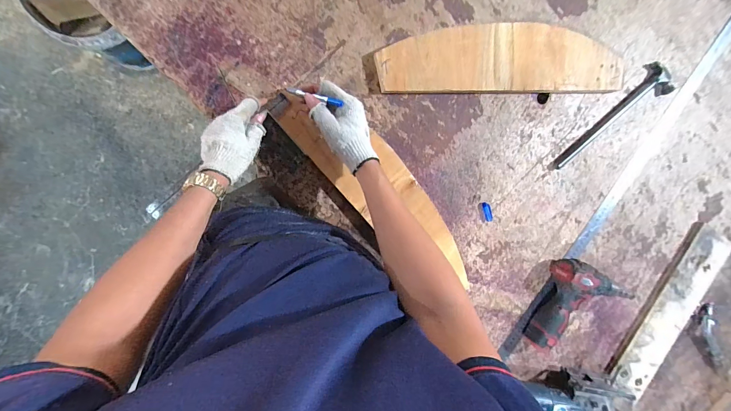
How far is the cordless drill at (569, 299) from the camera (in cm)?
66.3
